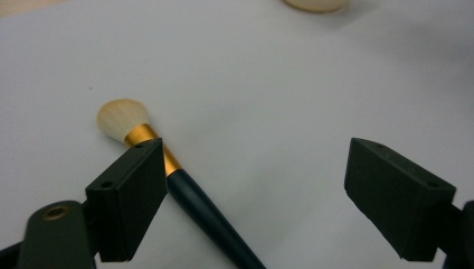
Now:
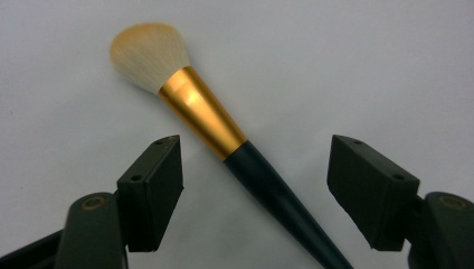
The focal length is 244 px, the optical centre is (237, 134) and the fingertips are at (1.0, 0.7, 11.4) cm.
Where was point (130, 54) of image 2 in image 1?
[109, 114]
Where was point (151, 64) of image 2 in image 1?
[122, 120]
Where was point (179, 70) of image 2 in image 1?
[140, 124]
